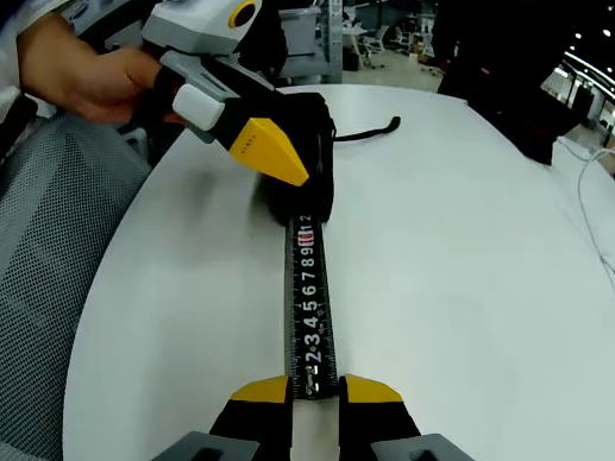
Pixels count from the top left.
- camera range to the spot at x=371, y=194 (m): 0.219
- depth of the spot at x=339, y=96 (m): 0.404
- the spot at x=151, y=225 camera range (m): 0.217
- the spot at x=445, y=374 or the spot at x=151, y=208 in front: spot at x=445, y=374
- farther item, the spot at x=246, y=147 vs the spot at x=118, y=200: spot at x=118, y=200
- direct distance the spot at x=118, y=200–the spot at x=371, y=194 (m): 0.290
- range the spot at x=246, y=147 to the spot at x=151, y=225 (m): 0.147
